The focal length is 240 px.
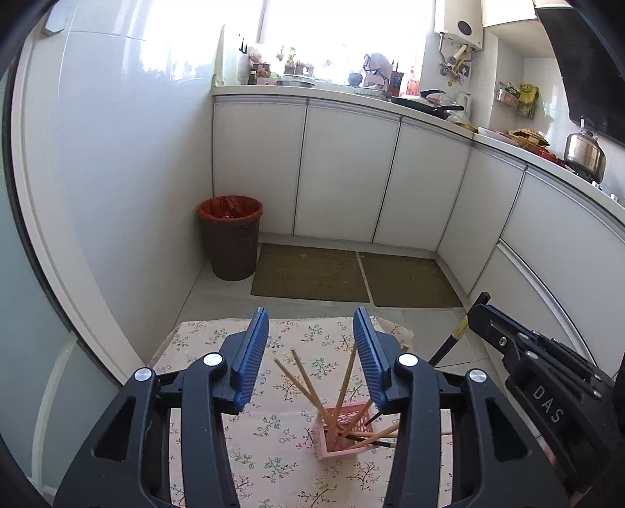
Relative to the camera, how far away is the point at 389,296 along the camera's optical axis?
3.376 feet

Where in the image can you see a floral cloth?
(274,430)

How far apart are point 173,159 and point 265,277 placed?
0.618 meters

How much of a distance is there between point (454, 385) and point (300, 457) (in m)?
0.353

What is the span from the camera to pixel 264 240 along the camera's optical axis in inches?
47.95

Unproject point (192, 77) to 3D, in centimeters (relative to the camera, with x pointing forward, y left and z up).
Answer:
(57.1, 40.6, 60.2)

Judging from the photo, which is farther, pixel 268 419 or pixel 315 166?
pixel 315 166

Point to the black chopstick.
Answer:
(449,346)

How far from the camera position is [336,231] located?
3.892 ft

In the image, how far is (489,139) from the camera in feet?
2.446

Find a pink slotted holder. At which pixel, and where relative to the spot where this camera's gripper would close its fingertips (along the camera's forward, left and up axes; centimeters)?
[344, 434], offset (14.1, -4.5, -21.9)

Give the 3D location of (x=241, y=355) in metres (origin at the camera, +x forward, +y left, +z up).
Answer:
(0.083, 0.027, -0.038)

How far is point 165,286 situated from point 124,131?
0.501 m

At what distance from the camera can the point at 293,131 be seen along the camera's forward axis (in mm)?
900

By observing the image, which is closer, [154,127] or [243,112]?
[154,127]

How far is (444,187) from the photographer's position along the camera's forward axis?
103.2 cm

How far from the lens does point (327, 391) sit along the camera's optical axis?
1.292 ft

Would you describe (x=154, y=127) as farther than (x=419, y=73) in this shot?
No

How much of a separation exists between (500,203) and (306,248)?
96.4 centimetres

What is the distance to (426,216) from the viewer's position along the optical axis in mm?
1130

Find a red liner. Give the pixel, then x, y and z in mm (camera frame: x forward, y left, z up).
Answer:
(224, 207), at (992, 384, 211)
